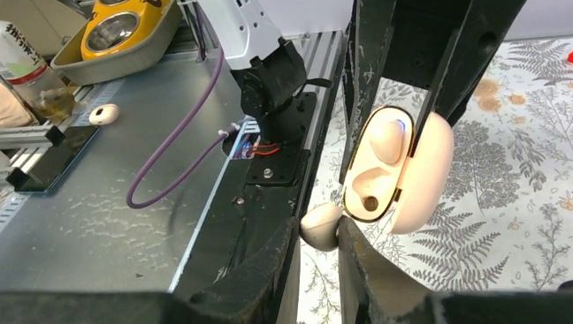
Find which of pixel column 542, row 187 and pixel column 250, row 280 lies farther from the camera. pixel column 542, row 187
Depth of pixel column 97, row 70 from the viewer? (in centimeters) roughly 85 centimeters
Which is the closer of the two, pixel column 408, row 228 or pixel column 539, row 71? pixel column 408, row 228
